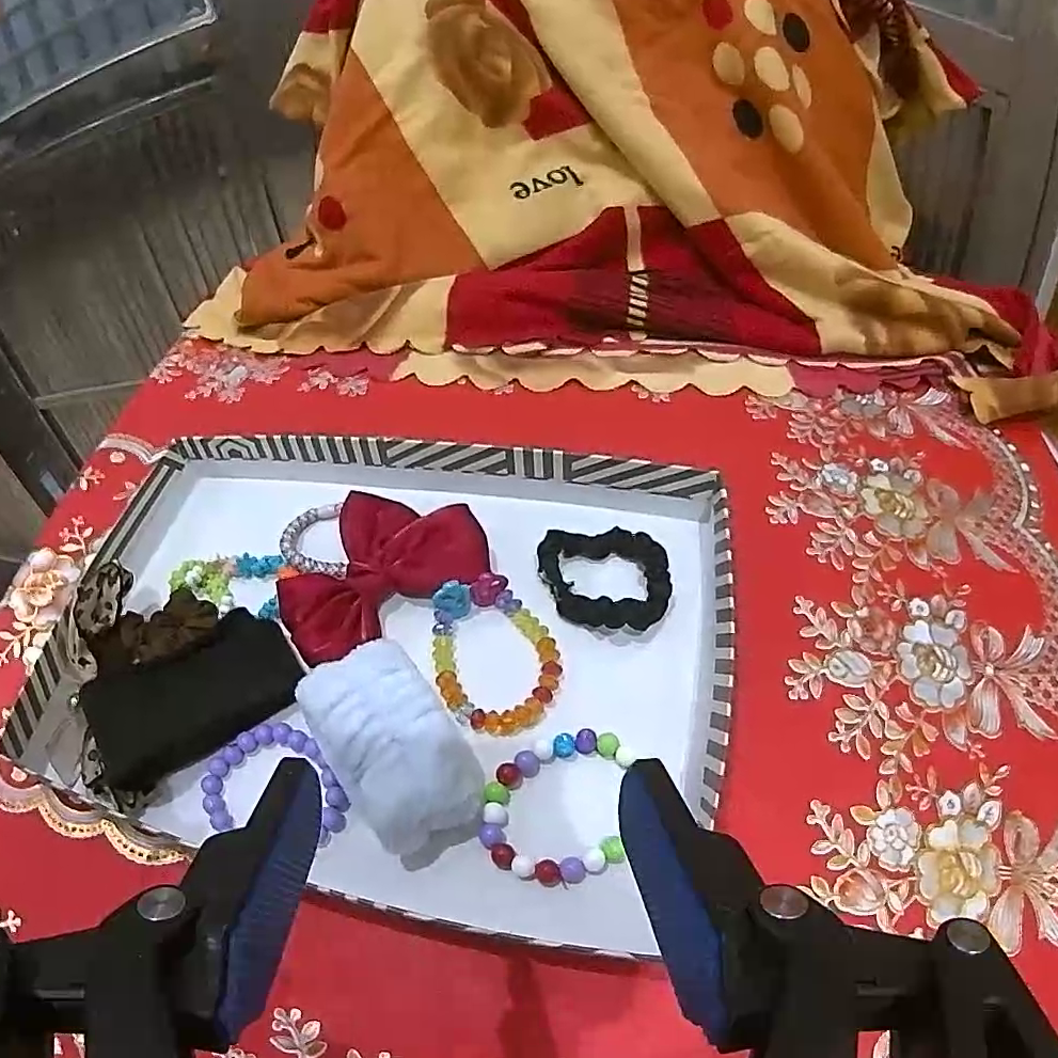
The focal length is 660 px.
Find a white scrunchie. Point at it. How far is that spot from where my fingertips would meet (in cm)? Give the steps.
Where the fingertips would meet: at (466, 788), depth ≈ 12.9 cm
White scrunchie: at (394, 747), depth ≈ 23.9 cm
Ahead = object depth - fingertip depth = 23.9 - 12.9 = 11.0 cm
Right of the fingertips ≈ -2.5 cm
Down from the fingertips ≈ 1.5 cm
Distance = sqrt(ahead^2 + right^2 + down^2) = sqrt(11.0^2 + (-2.5)^2 + 1.5^2) = 11.4 cm
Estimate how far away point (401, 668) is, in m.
0.257
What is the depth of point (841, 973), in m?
0.061
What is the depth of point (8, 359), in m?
0.911
